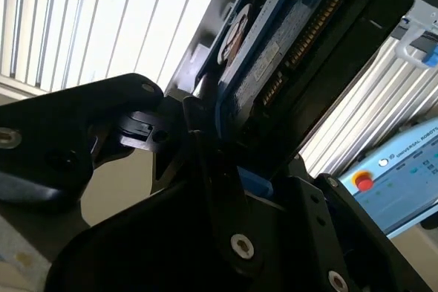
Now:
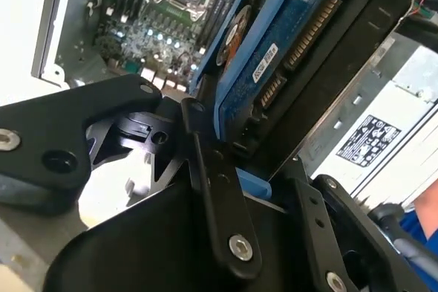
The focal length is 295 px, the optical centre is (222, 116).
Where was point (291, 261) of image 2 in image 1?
on the gripper
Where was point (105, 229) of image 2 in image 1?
on the gripper
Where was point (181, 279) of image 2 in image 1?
on the gripper
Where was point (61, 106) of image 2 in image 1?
on the gripper
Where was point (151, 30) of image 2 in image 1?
out of view
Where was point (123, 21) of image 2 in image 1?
out of view
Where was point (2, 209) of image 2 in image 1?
on the gripper
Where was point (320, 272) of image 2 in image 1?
on the gripper
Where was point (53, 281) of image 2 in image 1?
on the gripper
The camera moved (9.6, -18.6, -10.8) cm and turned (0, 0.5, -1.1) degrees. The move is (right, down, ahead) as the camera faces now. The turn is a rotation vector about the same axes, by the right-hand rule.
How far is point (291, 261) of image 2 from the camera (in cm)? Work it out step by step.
Match in image 1: it moves with the camera, so can't triangulate
Estimated depth ≈ 7.9 cm
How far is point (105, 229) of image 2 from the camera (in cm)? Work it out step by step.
Match in image 1: it moves with the camera, so can't triangulate
Estimated depth ≈ 6.4 cm
